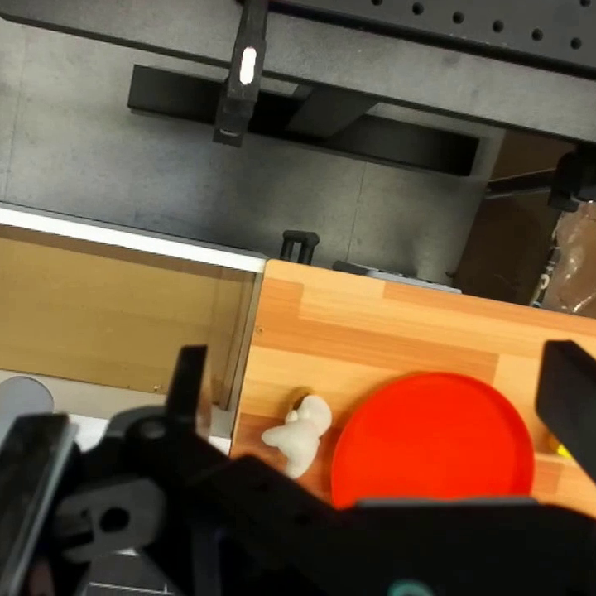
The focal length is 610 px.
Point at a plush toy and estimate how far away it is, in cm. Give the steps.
Pixel: (301, 434)
Edges: (282, 454), (331, 411)
Apparent size = √((331 - 282)² + (454 - 411)²) = 65 px
Physical size ≈ 5.6 cm
Depth = focal length × physical size / apparent size = 610 × 5.6 / 65 = 52.6 cm
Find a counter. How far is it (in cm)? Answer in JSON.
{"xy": [373, 323], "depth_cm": 54.0}
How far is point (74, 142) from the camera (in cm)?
108.3
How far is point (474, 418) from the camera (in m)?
0.551
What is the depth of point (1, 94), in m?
1.056
